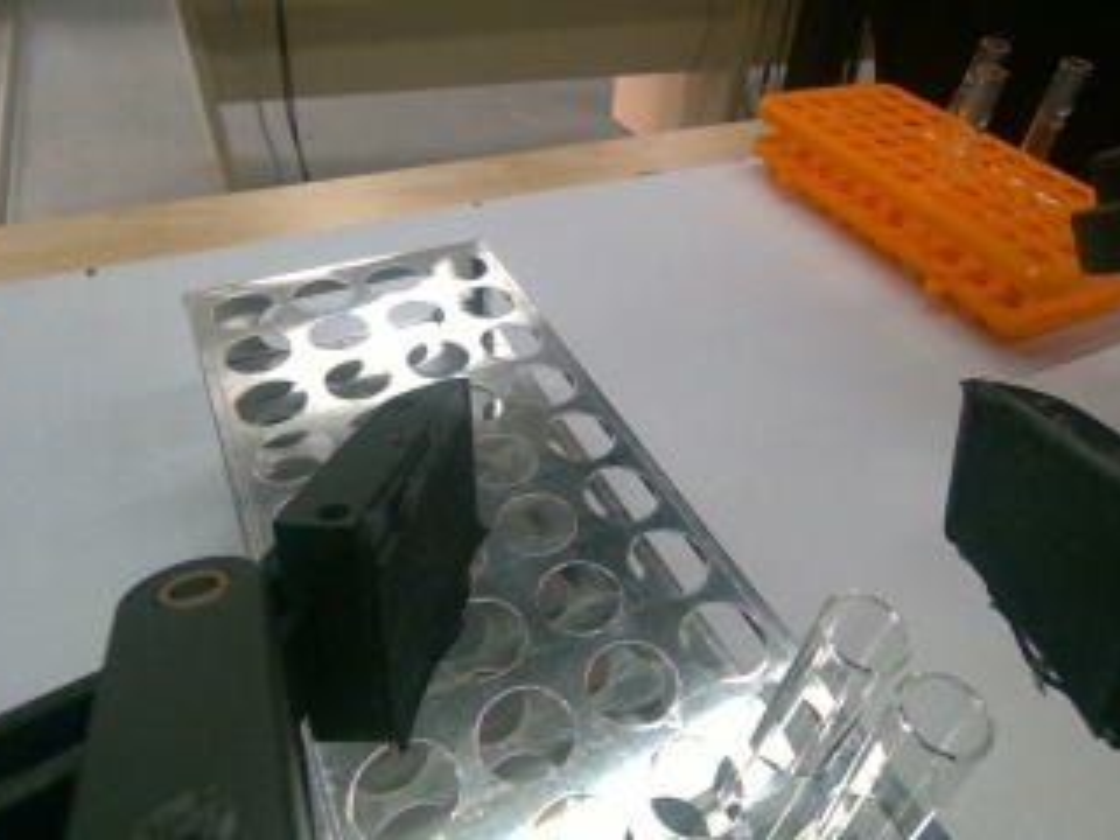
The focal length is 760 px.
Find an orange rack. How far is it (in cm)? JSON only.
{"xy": [950, 201], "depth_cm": 41.5}
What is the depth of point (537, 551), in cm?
17.8
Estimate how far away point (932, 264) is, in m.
0.416
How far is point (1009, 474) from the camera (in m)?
0.094
